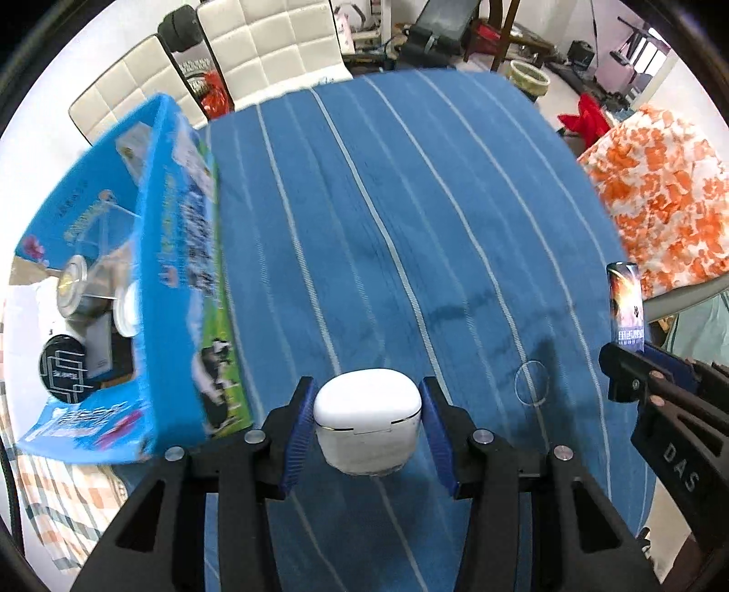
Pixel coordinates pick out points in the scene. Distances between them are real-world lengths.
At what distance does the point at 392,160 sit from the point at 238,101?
83.6cm

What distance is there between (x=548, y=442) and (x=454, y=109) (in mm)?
393

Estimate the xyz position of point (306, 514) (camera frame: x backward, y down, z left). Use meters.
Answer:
(-0.194, 0.182, 0.054)

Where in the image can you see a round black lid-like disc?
(64, 369)

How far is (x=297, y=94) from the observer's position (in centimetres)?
28.7

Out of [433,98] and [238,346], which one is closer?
[238,346]

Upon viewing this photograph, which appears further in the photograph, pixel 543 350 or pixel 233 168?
pixel 233 168

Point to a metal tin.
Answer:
[75,286]

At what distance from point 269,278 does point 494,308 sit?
0.657ft

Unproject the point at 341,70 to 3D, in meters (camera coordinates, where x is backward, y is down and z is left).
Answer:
(-0.688, -0.806, 0.090)

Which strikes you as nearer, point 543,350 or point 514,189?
point 543,350

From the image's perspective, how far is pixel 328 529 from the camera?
0.19 m

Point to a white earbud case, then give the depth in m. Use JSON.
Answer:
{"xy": [366, 418], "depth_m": 0.099}

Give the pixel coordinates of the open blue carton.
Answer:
(182, 255)

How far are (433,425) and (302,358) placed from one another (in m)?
0.15

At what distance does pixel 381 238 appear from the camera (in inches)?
9.55

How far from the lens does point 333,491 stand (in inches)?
7.85

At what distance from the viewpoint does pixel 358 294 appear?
0.764 ft

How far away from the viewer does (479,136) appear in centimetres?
26.9

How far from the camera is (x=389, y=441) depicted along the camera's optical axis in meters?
0.10

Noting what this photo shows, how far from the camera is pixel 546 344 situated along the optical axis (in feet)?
0.73
